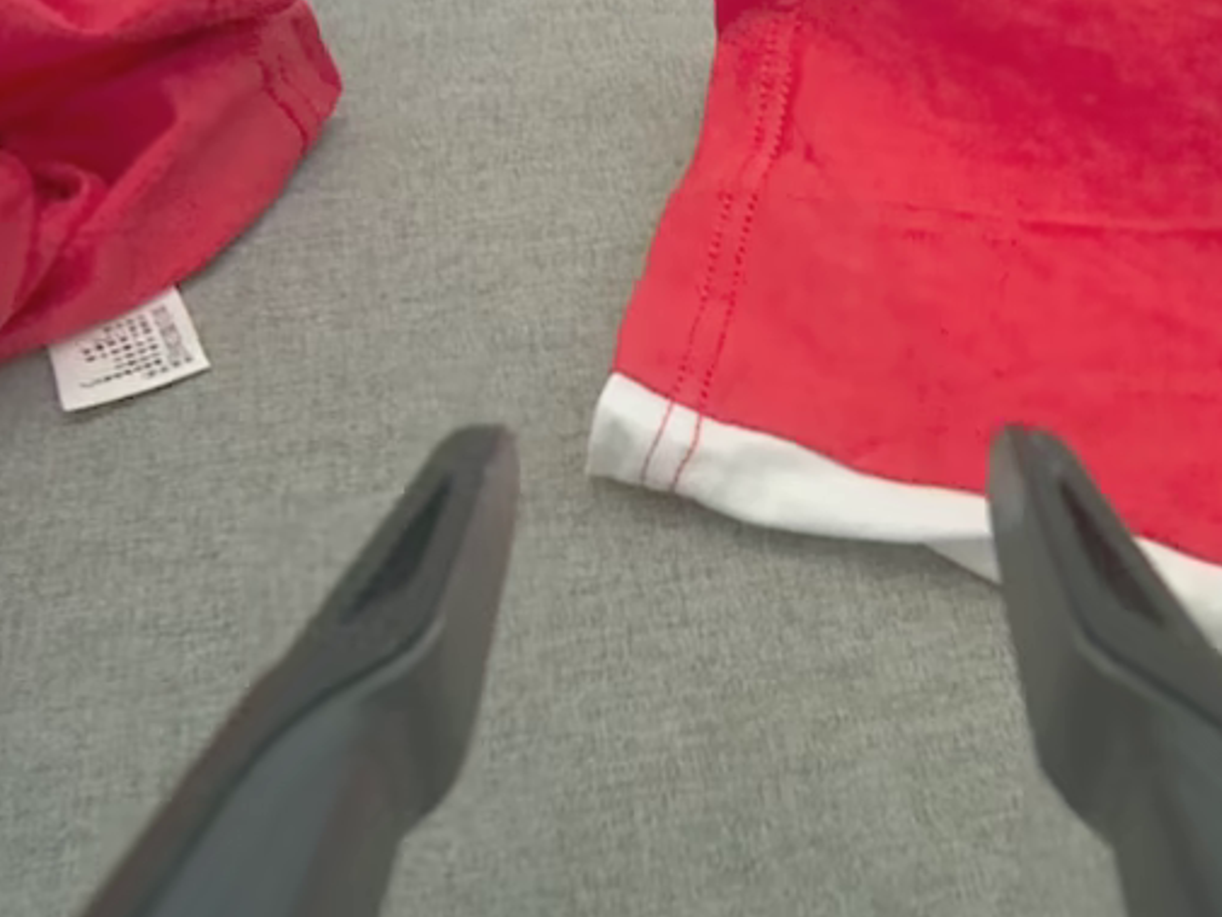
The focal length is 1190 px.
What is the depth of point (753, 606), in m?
0.193
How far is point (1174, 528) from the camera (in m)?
0.186
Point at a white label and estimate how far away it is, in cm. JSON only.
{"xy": [139, 354], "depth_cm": 22.3}
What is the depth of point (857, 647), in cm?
18.9
